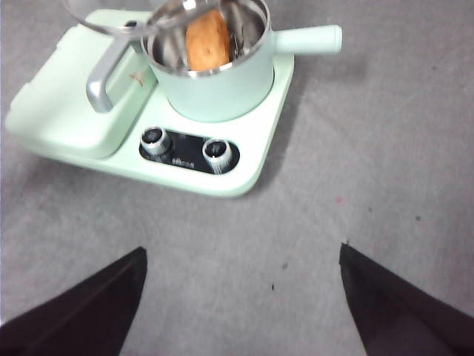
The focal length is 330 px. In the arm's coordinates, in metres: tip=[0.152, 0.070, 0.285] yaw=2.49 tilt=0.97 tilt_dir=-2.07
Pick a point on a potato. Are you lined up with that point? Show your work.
Potato: pixel (207, 41)
Going straight down, the gripper lands at: (297, 347)
Error right in the picture ≈ -0.068 m
Error up in the picture ≈ 0.298 m
Picture right, in the arm's axes = (cos(yaw), sin(yaw)) = (cos(2.49), sin(2.49)) = (-0.795, 0.606)
Picture up, in the arm's axes = (-sin(yaw), cos(yaw)) = (-0.606, -0.795)
Move = error right × picture right + error up × picture up = -0.068 × (-0.795, 0.606) + 0.298 × (-0.606, -0.795) = (-0.127, -0.278) m
New position = tip + move = (0.152, 0.070) + (-0.127, -0.278) = (0.025, -0.208) m
Distance to move = √((-0.127)² + (-0.278)²) = 0.306 m
Lined up (within 0.02 m)? 0.306 ≥ 0.02, so no
